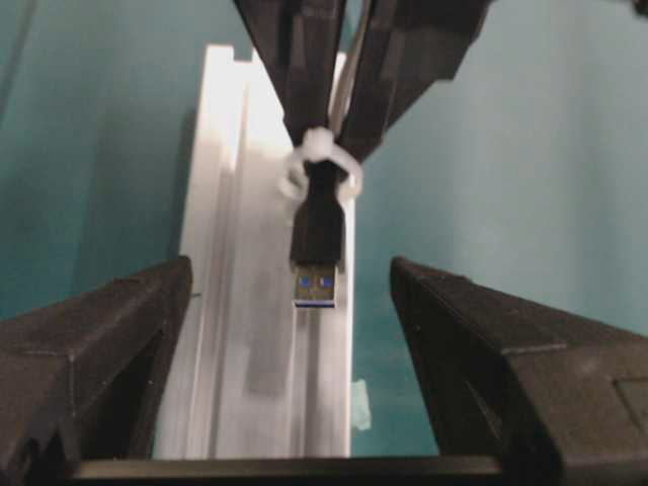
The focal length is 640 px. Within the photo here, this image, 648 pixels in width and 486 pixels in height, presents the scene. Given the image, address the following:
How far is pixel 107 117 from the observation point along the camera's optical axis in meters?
0.263

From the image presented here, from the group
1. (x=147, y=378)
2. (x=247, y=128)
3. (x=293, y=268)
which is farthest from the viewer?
(x=247, y=128)

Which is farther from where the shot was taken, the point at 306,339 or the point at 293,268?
the point at 306,339

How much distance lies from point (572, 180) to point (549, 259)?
3.8 cm

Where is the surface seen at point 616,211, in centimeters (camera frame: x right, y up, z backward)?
(12.3, 1.1, -25.9)

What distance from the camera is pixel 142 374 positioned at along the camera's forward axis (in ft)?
0.417

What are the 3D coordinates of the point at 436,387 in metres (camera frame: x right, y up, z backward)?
(0.026, -0.030, -0.131)

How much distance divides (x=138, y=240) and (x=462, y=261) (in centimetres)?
12.4

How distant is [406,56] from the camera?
0.445 ft

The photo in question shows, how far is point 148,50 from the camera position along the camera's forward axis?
27.7 centimetres

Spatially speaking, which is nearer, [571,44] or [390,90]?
[390,90]

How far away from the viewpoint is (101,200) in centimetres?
24.9

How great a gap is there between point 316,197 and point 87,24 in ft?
0.543

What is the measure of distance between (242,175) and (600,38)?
0.180m

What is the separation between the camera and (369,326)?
0.236 metres

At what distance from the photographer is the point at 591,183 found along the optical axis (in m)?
0.263

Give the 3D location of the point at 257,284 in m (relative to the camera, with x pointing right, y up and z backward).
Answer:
(-0.018, -0.015, -0.221)

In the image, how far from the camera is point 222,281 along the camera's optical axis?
8.77 inches

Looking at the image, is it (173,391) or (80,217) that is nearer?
(173,391)

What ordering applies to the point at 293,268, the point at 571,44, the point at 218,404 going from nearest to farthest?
the point at 293,268, the point at 218,404, the point at 571,44

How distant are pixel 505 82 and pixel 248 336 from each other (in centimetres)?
15.9

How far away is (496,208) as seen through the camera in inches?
10.11

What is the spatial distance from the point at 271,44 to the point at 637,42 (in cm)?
22.3
